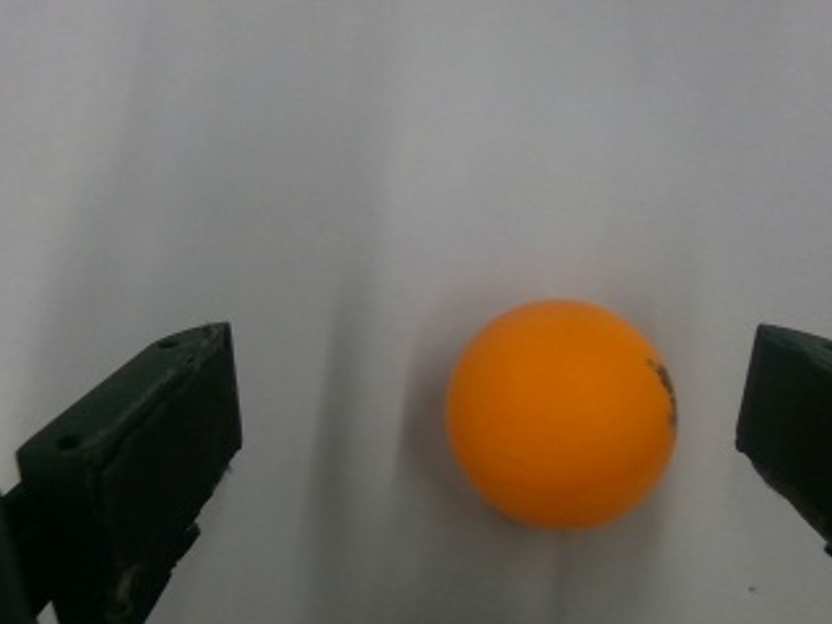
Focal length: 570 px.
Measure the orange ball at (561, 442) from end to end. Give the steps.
Actual size ~ 3.9 cm
Opposite edges: (561, 300), (561, 526)
Size in the image = 526 - 300 = 226 px
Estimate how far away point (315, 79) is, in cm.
13.7
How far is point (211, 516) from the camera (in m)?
0.125
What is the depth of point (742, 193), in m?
0.128
